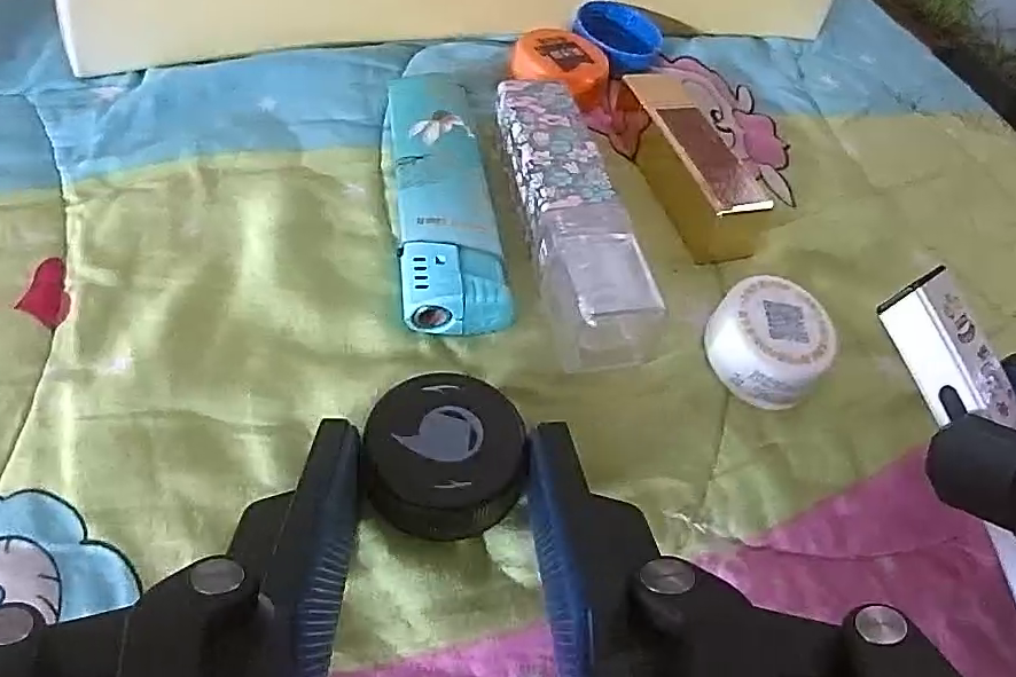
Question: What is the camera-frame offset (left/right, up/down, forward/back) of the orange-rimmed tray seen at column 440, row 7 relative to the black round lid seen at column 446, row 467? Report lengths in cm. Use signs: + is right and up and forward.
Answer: -0.2, 11.6, 10.3

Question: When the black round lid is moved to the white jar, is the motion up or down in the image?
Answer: up

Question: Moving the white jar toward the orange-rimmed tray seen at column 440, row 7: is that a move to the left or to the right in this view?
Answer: left

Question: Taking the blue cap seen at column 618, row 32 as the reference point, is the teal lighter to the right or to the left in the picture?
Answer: left

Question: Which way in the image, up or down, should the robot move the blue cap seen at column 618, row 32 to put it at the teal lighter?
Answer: down

